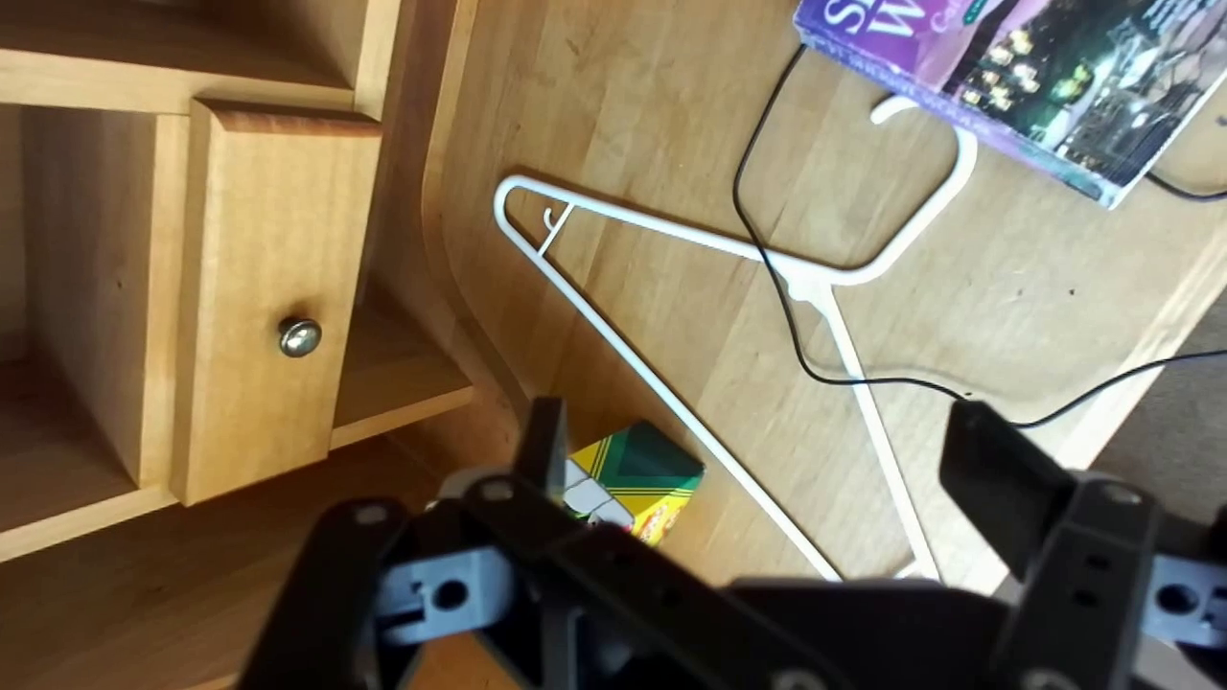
- Determine whether the box at (633,475) or the purple book is closer to the camera.
- the purple book
- Tell me the width of the small drawer in the real world.
- 82 mm
- Where along the depth axis is the small drawer, counting from the camera?
- 309 mm
